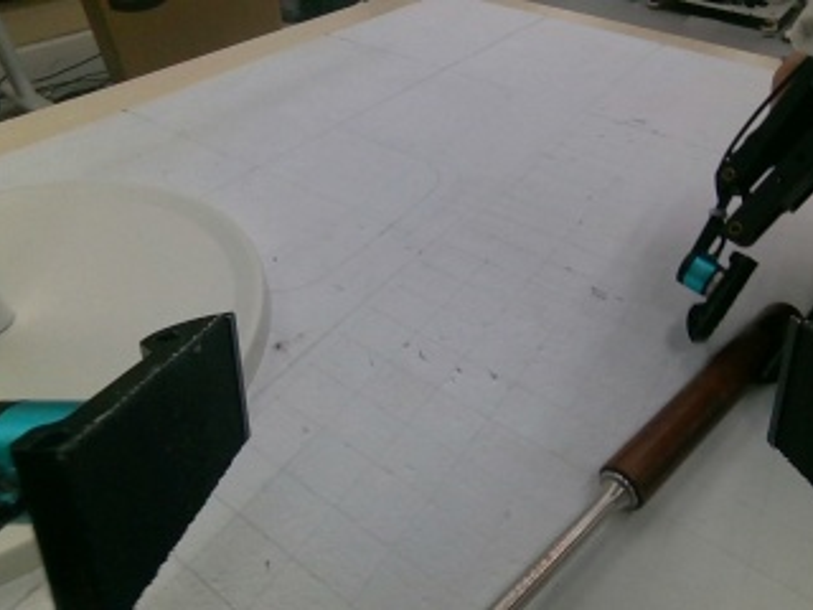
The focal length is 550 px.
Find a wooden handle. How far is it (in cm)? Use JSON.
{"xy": [649, 458], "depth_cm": 18.7}
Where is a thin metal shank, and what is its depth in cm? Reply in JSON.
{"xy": [616, 496], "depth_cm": 18.5}
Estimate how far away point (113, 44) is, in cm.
159.7
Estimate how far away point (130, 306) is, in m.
0.227
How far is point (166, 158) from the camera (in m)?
0.333
